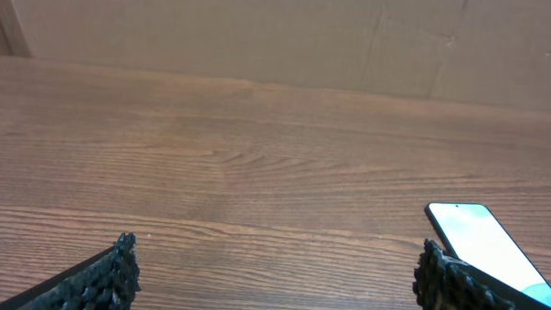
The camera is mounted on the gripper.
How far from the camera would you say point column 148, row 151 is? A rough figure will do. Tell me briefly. The camera sees point column 148, row 151 at a depth of 39 centimeters.
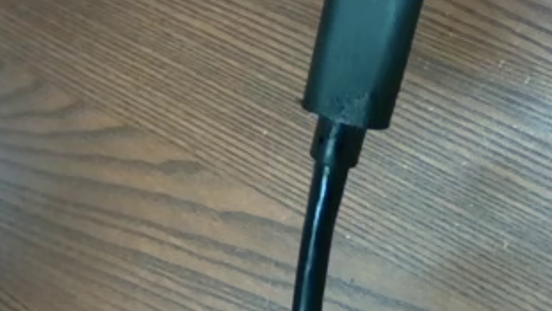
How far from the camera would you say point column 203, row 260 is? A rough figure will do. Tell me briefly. The camera sees point column 203, row 260 at a depth of 29 centimeters.
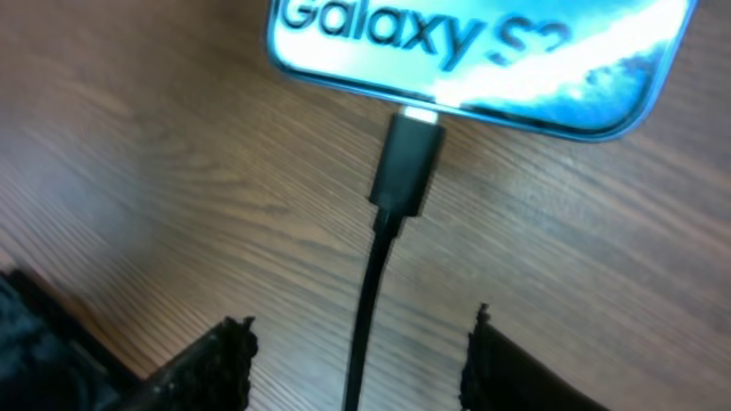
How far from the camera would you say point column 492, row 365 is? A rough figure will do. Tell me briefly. The camera sees point column 492, row 365 at a depth of 8 centimeters.
